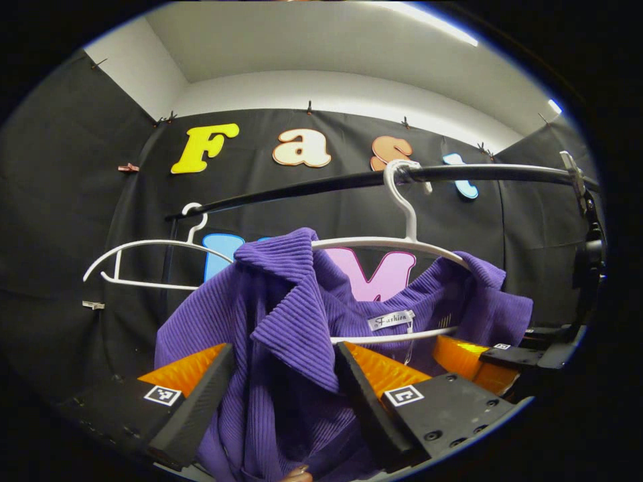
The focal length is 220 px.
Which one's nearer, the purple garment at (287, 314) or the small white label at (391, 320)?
The purple garment
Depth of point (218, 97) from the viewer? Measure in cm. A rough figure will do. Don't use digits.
One hundred twenty-nine centimetres
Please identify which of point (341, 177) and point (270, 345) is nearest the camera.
Point (270, 345)
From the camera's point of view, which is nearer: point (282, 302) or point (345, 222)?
Point (282, 302)
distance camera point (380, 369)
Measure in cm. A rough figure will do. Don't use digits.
Ten centimetres
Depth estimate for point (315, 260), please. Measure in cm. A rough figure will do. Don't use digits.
Sixteen centimetres
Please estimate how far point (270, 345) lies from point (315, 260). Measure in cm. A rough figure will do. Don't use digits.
Eight centimetres
